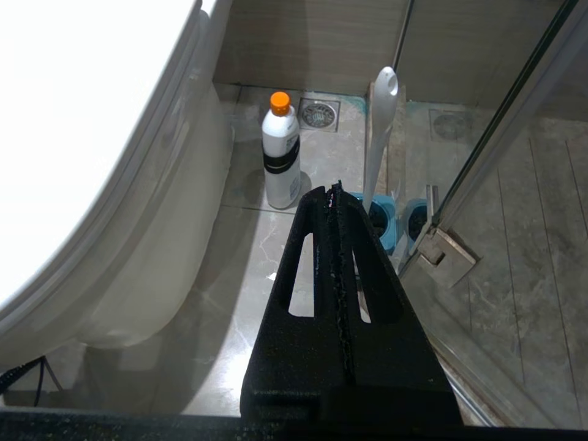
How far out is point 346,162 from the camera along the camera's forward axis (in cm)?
90.2

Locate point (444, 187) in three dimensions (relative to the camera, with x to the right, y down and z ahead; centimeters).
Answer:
(15.8, -3.5, 41.5)

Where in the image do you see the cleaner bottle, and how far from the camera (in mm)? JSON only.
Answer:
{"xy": [281, 153], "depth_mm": 678}

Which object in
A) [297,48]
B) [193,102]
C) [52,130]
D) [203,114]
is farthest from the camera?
[297,48]

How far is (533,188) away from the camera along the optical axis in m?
0.308

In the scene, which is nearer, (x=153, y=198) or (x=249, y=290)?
(x=153, y=198)

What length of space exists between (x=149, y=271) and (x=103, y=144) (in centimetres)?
27.3

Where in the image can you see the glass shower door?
(508, 122)

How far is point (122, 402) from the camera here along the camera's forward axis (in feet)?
2.170

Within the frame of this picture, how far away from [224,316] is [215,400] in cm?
14.2

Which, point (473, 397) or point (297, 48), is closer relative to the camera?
point (473, 397)

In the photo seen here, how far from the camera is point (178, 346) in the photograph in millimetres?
698

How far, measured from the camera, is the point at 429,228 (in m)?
0.440

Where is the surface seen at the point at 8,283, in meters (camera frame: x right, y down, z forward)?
(-0.217, 0.048, 0.293)

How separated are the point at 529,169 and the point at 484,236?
0.096 m

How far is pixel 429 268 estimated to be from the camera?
48.1 cm

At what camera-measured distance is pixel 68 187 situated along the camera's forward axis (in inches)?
12.93

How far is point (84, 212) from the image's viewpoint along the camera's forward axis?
1.064ft

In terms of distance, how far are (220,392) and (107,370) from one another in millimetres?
206
